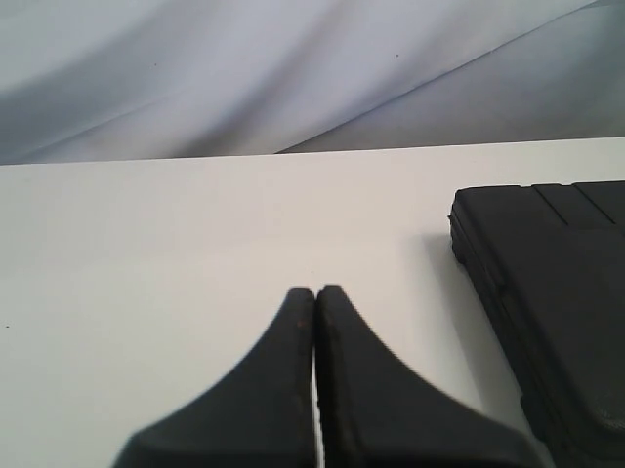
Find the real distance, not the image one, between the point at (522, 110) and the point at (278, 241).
670 millimetres.
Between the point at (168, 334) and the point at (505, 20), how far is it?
792 millimetres.
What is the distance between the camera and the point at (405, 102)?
928 millimetres.
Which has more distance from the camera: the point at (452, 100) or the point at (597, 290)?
The point at (452, 100).
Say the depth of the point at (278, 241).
498 millimetres.
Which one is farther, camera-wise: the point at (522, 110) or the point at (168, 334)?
The point at (522, 110).
